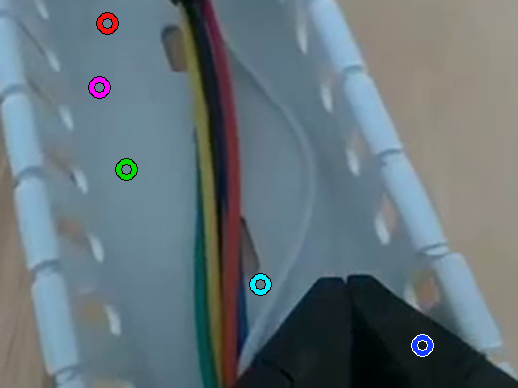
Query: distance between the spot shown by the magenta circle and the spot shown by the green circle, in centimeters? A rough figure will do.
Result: 2 cm
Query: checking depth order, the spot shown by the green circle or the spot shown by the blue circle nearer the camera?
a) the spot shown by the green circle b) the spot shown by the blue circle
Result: b
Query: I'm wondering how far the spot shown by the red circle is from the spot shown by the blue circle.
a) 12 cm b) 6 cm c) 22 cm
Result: a
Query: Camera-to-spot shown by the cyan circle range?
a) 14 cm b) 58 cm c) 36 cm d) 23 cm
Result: a
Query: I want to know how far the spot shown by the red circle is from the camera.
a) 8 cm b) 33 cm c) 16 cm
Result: c
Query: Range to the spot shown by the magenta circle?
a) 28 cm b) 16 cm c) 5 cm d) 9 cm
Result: b
